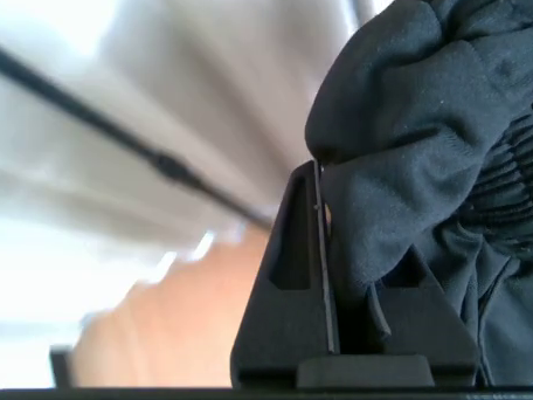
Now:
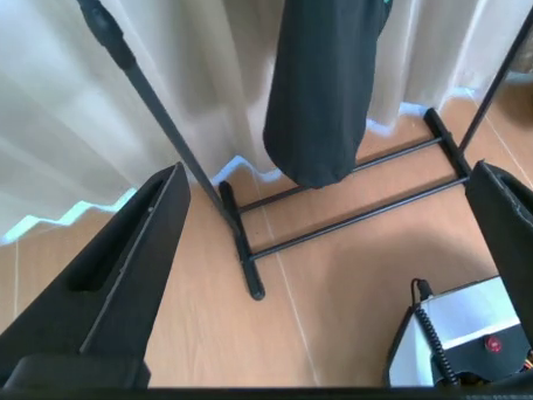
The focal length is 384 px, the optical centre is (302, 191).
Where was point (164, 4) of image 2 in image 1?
[201, 87]
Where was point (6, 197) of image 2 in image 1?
[104, 275]
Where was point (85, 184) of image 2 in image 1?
[167, 246]
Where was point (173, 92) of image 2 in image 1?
[226, 153]
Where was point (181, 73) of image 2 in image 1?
[230, 135]
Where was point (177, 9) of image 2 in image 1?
[214, 87]
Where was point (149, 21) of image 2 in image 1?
[191, 106]
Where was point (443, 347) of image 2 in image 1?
out of view
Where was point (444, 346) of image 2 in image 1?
out of view
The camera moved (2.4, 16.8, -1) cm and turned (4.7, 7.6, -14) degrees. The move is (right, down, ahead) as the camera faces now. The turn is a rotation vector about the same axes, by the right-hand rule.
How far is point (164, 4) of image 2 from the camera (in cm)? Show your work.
Match in image 1: (201, 87)
Lens distortion: small
Corrected for the turn = (201, 87) rotated by (-4.7, -7.6, 14) degrees = (173, 89)
Shift in y = 89 − 4 = 85 px
Pixels from centre = 89 − 191 = -102 px
Depth = (focal length × move down − pixels from centre × move ahead) ÷ shift = (384 × 16.8 − (-102) × (-1)) ÷ 85 = (6451.2 − 102) ÷ 85 = 6349.2 ÷ 85 = 74.7 cm
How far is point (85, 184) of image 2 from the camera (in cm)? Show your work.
Match in image 1: (167, 246)
Lens distortion: small
Corrected for the turn = (167, 246) rotated by (-4.7, -7.6, 14) degrees = (91, 239)
Shift in y = 239 − 184 = 55 px
Pixels from centre = 239 − 191 = 48 px
Depth = (focal length × move down − pixels from centre × move ahead) ÷ shift = (384 × 16.8 − 48 × (-1)) ÷ 55 = (6451.2 − (-48)) ÷ 55 = 6499.2 ÷ 55 = 118.2 cm
